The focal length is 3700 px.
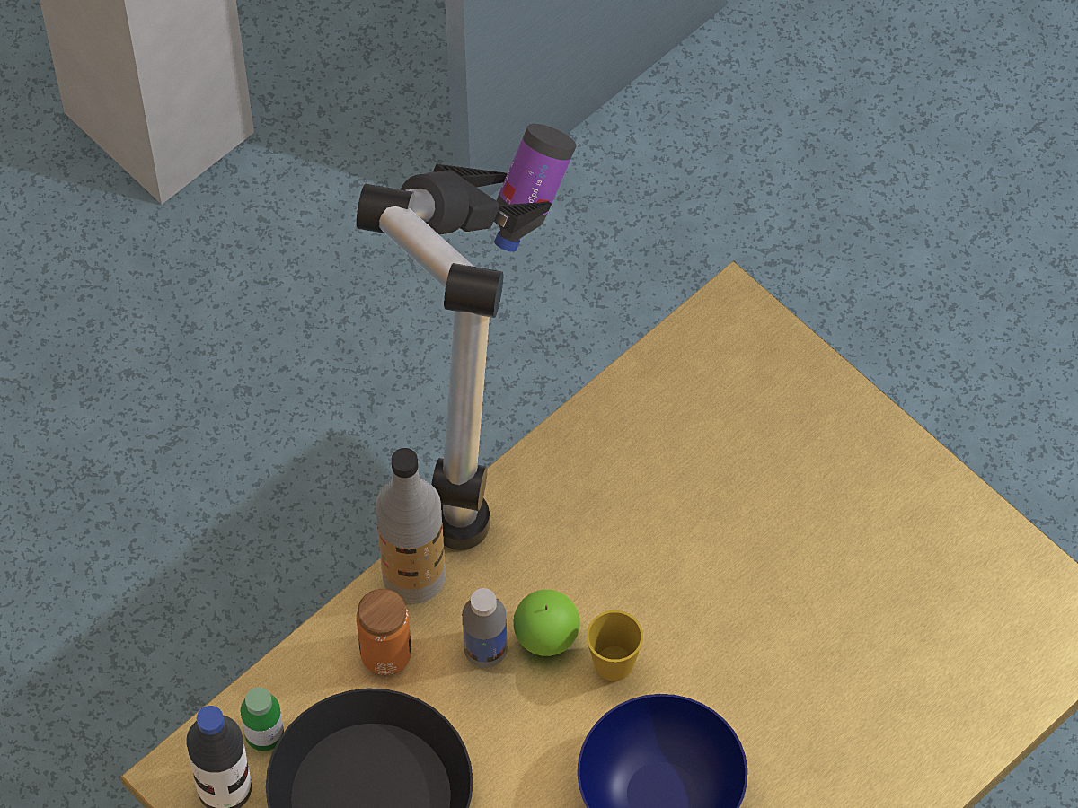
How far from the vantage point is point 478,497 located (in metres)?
4.366

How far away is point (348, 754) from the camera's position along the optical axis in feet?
14.244

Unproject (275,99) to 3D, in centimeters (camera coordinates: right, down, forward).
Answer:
(-39.2, -45.3, 550.0)

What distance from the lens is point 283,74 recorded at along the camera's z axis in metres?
5.521

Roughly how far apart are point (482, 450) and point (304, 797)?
1.003 m

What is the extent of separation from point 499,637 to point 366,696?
171 millimetres

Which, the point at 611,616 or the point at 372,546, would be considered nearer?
the point at 611,616

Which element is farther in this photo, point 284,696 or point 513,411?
point 513,411

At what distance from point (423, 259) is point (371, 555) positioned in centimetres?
97.9

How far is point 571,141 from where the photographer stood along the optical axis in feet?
14.901

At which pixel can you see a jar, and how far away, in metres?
(384, 632), 4.289 metres

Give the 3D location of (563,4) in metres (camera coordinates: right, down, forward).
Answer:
(0.034, -0.558, 5.159)

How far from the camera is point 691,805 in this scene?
4.308 m

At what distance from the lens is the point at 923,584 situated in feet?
14.588

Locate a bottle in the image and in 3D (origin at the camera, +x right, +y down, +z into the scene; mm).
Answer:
[261, 719], at (-321, 365, 4282)

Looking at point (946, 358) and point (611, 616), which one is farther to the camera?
point (946, 358)

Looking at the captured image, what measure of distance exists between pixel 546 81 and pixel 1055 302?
797 mm

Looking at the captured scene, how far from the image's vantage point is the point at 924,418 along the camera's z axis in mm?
5236

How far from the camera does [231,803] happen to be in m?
4.289
